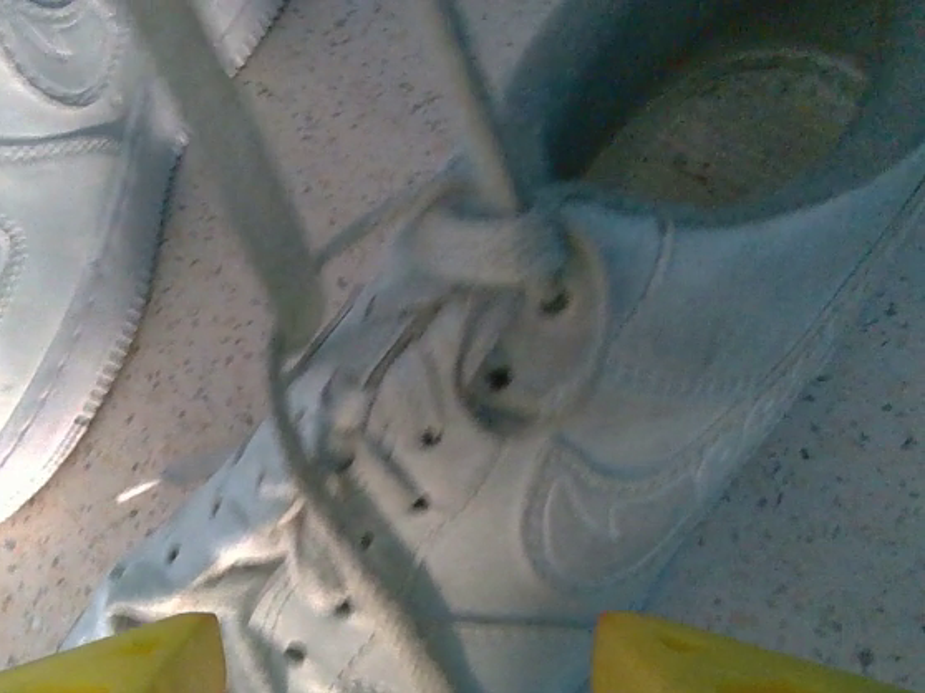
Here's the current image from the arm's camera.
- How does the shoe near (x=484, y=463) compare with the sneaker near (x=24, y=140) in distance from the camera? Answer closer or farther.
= closer
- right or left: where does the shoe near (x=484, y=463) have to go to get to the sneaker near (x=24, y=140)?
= left
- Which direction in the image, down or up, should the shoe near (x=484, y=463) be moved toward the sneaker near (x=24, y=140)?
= up
